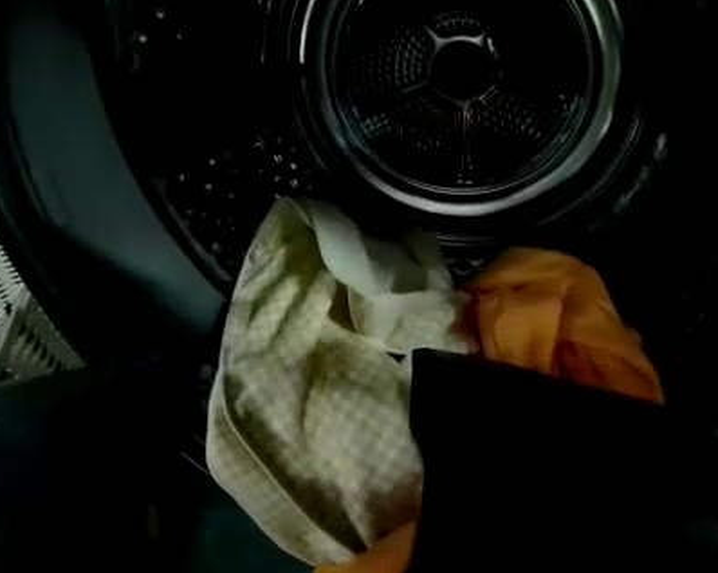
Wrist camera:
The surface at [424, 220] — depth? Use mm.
about 459 mm

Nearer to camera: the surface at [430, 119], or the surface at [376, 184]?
the surface at [430, 119]

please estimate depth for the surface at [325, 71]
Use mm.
about 343 mm

